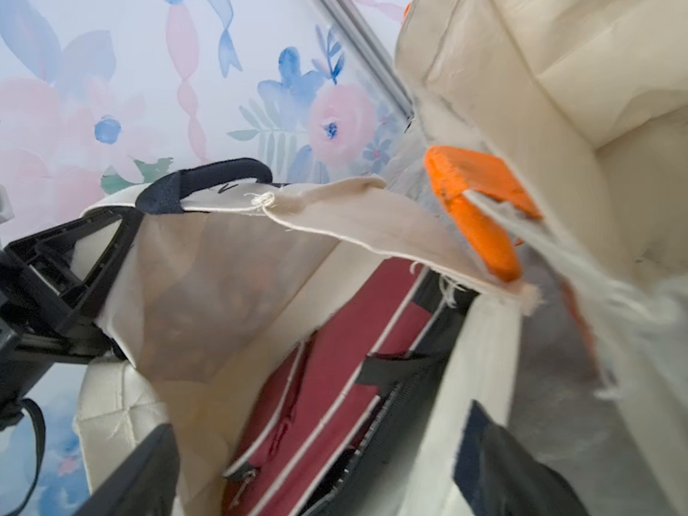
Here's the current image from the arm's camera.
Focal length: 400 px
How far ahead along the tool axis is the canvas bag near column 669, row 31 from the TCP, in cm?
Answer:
approx. 26.3 centimetres
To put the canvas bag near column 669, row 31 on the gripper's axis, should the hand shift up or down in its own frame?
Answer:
up
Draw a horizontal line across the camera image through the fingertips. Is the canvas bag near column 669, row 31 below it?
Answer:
no
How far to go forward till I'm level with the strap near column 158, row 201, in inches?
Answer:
approx. 7.2 inches
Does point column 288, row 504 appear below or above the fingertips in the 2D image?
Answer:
below
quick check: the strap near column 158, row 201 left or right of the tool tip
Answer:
left
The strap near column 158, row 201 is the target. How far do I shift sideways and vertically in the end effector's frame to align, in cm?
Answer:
left by 12.5 centimetres / down by 2.3 centimetres
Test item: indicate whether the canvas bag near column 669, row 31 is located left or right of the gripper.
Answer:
right
